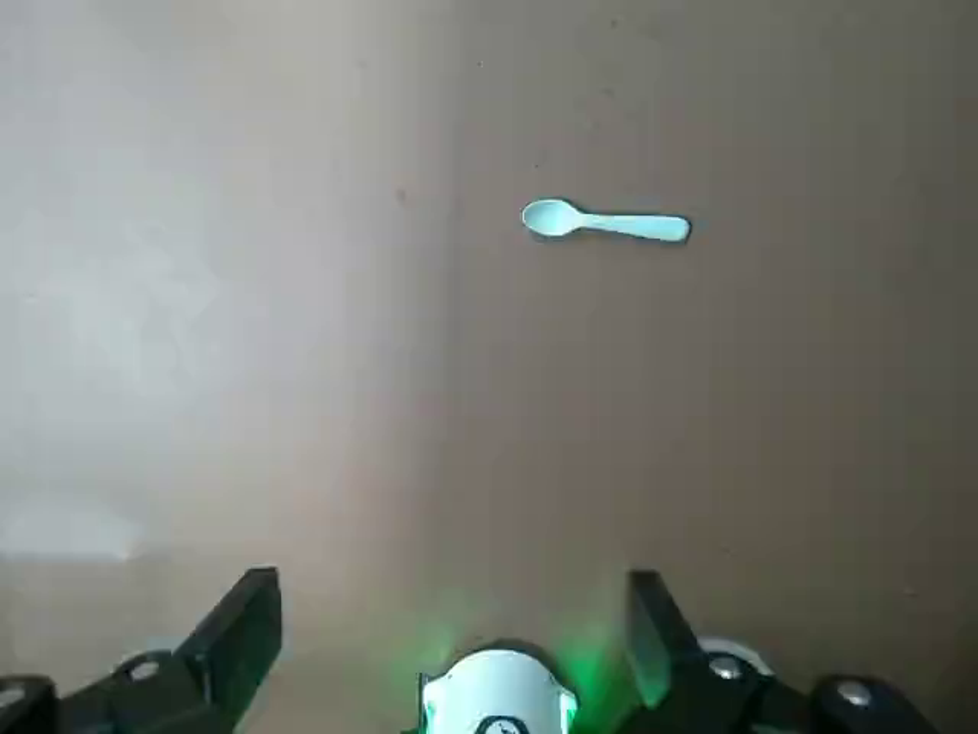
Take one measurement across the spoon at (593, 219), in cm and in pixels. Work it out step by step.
Physical size ≈ 15.8 cm
Endpoints: (523, 216), (687, 224)
Size in pixels = √((687 − 523)² + (224 − 216)²) = 164 px
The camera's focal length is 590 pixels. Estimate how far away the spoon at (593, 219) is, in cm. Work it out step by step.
Depth = focal length × physical size / size in pixels = 590 × 15.8 / 164 = 56.8 cm
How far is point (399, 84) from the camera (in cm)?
54.0
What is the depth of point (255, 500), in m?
0.662
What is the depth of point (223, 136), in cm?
55.6
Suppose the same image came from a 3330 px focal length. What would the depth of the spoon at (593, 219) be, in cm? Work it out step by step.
Depth = focal length × physical size / size in pixels = 3330 × 15.8 / 164 = 320.8 cm
